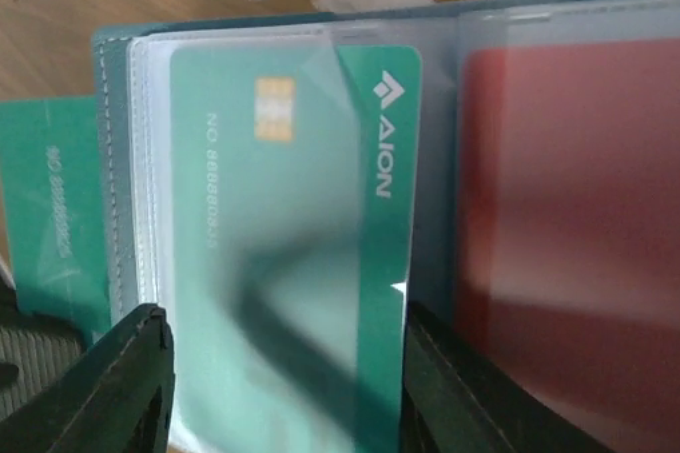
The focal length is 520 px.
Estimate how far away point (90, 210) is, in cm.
12.4
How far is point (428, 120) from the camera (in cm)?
8.0
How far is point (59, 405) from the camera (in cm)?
6.0
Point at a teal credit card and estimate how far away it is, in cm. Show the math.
Position in the image: (44, 136)
Edge pixels: (43, 99), (60, 318)
Size in the image = √((60 − 43)² + (318 − 99)²) = 220 px
Actual size ≈ 5.5 cm
Distance from the camera = focal length × actual size / size in the image = 520 × 5.5 / 220 = 13.0 cm
